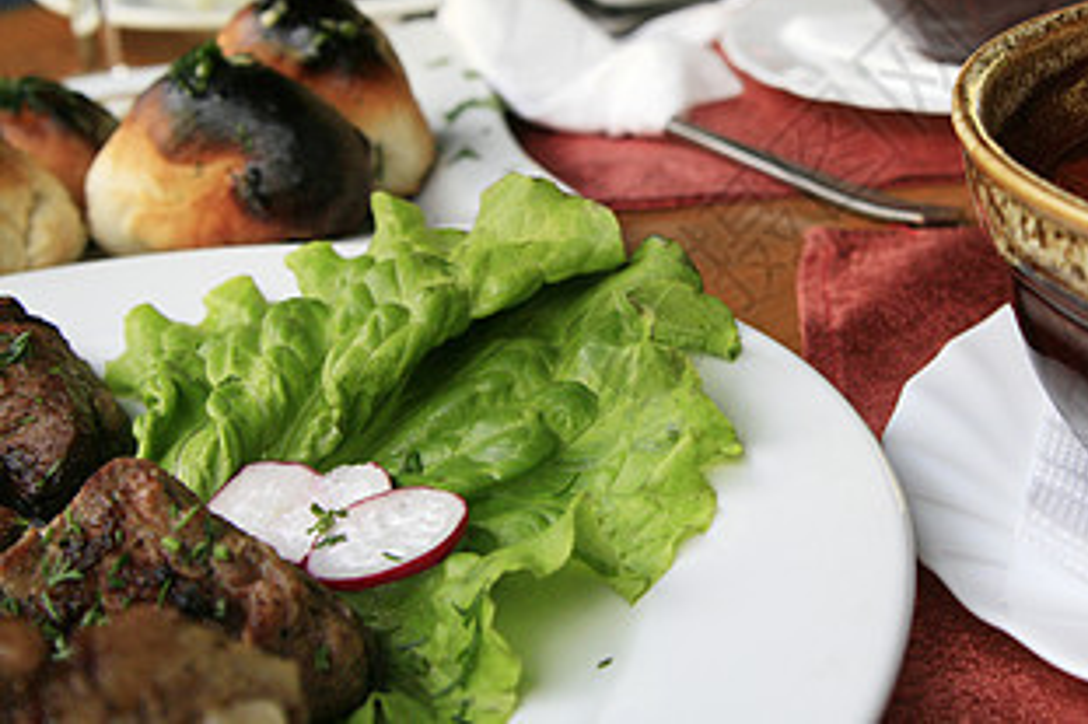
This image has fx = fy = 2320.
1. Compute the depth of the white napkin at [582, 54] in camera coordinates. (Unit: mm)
701
